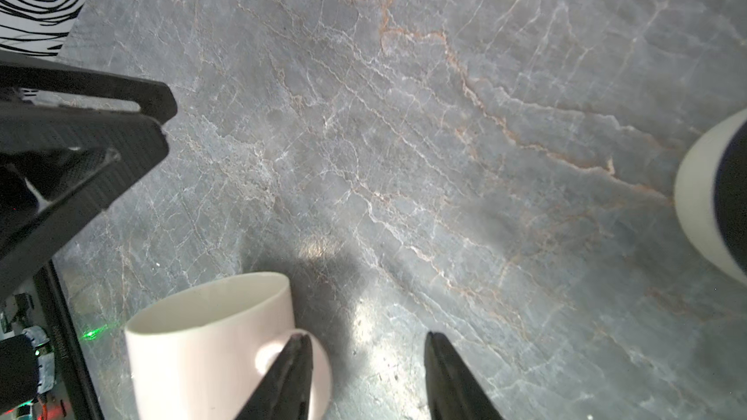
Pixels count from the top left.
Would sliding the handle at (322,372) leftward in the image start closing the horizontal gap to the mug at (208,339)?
yes
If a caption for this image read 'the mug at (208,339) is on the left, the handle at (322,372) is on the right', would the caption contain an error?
no
